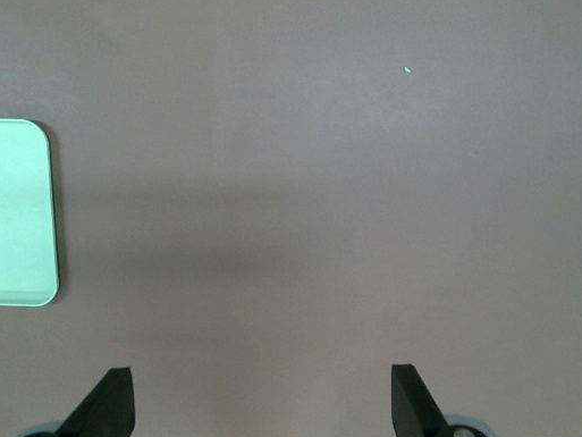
Q1. Looking at this photo, what's the depth of pixel <485, 60>?
A1. About 22.2 inches.

Q2. Does the gap between the lens and pixel <526, 383> exceed 10 inches?
A2. yes

Q3. which is nearer, pixel <144, 13> or pixel <482, 358>
A3. The nearer one is pixel <144, 13>.

Q4. Checking: how far is pixel <204, 125> from my camera right now?
A4. Estimated at 23.2 inches.

Q5. I'd like to know which is nearer the camera: pixel <422, 56> or pixel <478, 374>.
A5. The closer one is pixel <422, 56>.

Q6. Taking depth into account, what's the distance between pixel <526, 383> and pixel <478, 374>?
A6. I get 3.0 inches.

